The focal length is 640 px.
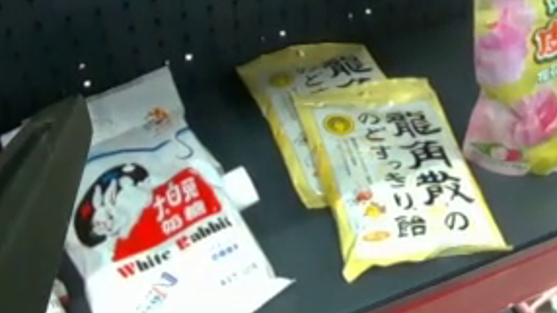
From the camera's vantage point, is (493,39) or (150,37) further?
(150,37)

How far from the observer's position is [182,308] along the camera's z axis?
1.446 feet

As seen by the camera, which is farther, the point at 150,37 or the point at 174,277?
the point at 150,37

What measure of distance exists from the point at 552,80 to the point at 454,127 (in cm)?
11.1

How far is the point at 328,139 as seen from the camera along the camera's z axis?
0.537 m

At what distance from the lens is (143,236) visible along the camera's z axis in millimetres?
457

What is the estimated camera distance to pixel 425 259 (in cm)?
48.0

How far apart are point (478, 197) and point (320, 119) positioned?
5.77 inches

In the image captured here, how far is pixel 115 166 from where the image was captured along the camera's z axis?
0.487 m

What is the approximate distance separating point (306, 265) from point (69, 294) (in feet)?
0.569

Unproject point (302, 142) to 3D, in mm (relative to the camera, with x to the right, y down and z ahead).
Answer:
(21, -11, 551)

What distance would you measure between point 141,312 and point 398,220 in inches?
7.87

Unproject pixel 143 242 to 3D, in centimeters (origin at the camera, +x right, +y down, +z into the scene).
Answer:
(-9.6, 6.1, 45.5)

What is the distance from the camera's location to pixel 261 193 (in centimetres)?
53.2

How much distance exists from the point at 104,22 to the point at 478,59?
1.026ft

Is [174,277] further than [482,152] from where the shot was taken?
No

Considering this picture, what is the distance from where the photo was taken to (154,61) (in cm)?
59.4

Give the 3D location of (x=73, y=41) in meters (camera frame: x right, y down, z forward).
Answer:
(-0.177, -0.099, 0.550)

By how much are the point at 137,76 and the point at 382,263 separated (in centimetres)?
28.9

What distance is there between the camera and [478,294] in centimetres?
50.1

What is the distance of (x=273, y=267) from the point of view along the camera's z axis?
1.586 feet
